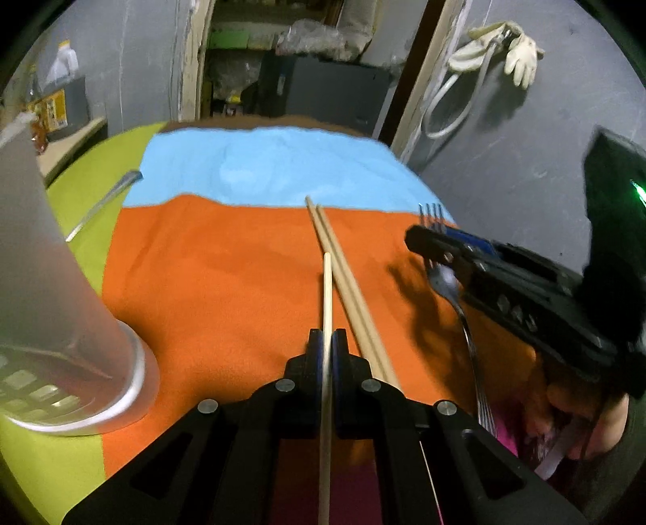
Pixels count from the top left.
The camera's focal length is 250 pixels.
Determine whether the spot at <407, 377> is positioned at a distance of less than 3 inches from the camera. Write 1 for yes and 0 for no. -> 0
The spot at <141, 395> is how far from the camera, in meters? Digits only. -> 0.081
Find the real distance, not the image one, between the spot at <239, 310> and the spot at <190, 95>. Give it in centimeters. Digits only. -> 59.7
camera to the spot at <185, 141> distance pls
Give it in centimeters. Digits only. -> 21.9
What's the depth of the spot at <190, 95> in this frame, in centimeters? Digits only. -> 41.8
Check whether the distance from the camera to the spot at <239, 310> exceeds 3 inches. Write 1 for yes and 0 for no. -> 1
